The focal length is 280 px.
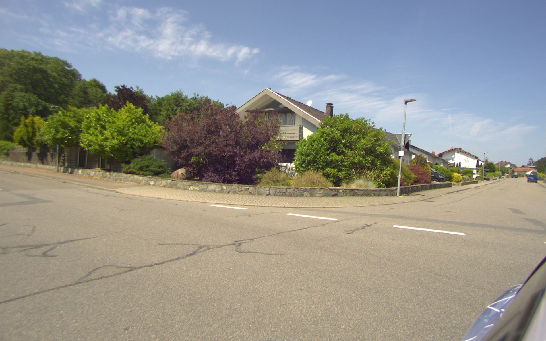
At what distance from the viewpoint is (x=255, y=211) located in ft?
28.0

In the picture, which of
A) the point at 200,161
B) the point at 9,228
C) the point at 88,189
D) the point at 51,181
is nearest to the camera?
the point at 9,228

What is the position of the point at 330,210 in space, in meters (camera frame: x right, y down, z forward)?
(1.98, 1.38, 9.23)

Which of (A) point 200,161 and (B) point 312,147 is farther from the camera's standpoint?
(B) point 312,147

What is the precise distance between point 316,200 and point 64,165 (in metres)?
20.0

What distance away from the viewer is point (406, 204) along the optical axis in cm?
1196

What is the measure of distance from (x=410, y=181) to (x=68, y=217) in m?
18.3

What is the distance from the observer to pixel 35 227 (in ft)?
18.6

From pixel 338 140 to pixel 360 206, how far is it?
723 centimetres

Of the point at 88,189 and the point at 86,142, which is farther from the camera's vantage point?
the point at 86,142

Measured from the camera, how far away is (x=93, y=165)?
20383 mm

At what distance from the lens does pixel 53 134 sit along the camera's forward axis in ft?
65.0

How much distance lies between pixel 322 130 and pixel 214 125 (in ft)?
25.6

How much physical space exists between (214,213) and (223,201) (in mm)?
2722

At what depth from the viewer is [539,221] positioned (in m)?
8.44

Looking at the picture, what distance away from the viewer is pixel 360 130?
1946 centimetres

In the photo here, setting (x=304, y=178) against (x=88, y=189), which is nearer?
(x=88, y=189)

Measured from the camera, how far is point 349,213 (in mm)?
8789

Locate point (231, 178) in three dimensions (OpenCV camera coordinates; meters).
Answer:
(-1.88, 0.54, 13.93)

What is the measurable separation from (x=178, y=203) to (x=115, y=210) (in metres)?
2.38

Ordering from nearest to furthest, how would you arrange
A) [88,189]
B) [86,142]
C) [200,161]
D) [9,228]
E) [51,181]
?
[9,228] → [88,189] → [200,161] → [51,181] → [86,142]

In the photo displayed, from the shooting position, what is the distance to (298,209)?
30.9 ft

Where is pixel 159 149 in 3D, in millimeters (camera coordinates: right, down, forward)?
(-6851, -1104, 17637)
